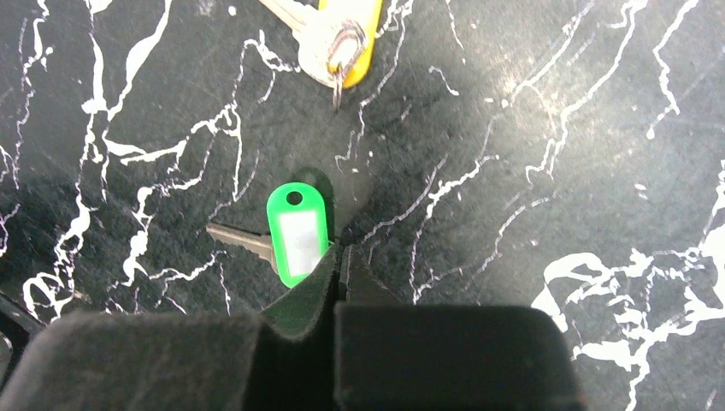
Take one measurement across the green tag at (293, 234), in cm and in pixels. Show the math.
Physical span: about 2.2 cm
Opposite edges: (272, 238), (327, 228)
Span in the image = sqrt((327 - 272)^2 + (238 - 228)^2) = 56 px
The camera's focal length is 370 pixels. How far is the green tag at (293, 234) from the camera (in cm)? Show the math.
Depth = focal length * physical span / span in the image = 370 * 2.2 / 56 = 14.5 cm
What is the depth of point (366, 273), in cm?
10.9
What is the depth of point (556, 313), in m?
0.145
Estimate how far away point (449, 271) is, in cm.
14.9
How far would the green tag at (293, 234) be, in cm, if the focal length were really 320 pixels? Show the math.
Depth = focal length * physical span / span in the image = 320 * 2.2 / 56 = 12.6 cm
